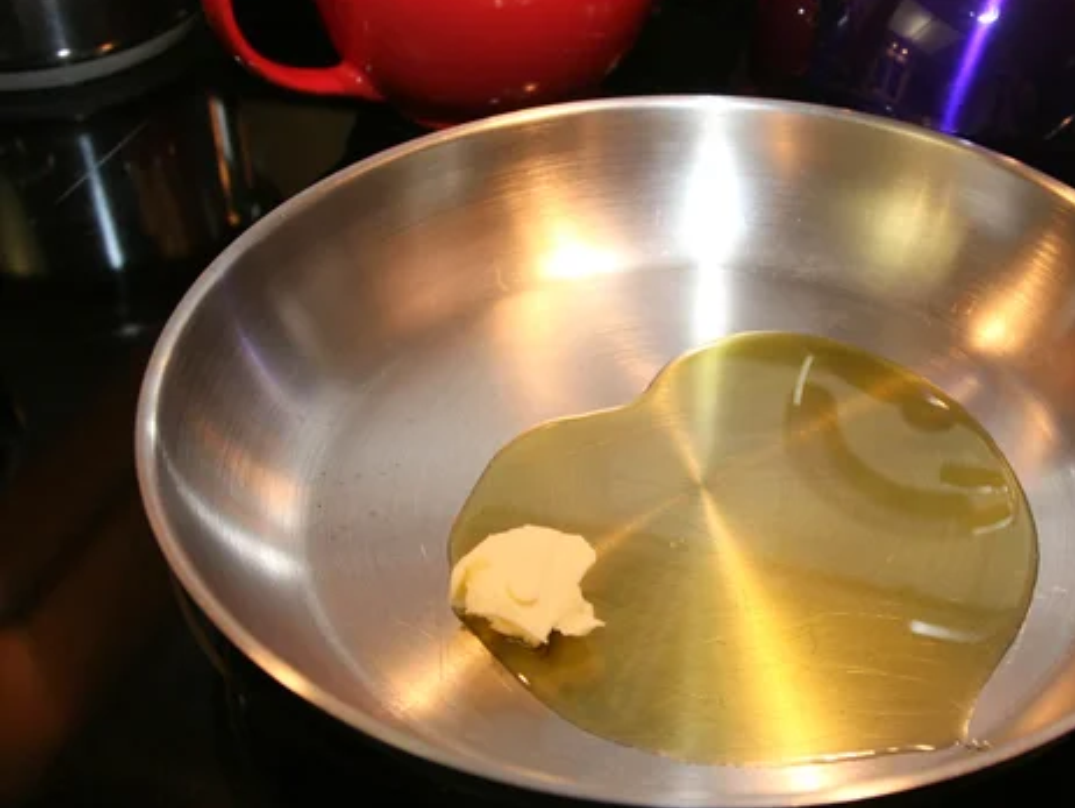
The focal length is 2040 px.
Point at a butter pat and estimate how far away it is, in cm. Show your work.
Pixel: (527, 583)
Edges: (452, 578), (580, 587)
Apparent span = √((580 − 452)² + (587 − 578)²) = 128 px
Actual span ≈ 3.3 cm
Depth = focal length × actual span / apparent span = 2040 × 3.3 / 128 = 52.6 cm
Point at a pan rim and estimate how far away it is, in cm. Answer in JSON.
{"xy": [675, 804], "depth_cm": 43.1}
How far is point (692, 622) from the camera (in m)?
0.526
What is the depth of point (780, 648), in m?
0.520
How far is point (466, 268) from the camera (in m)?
0.624
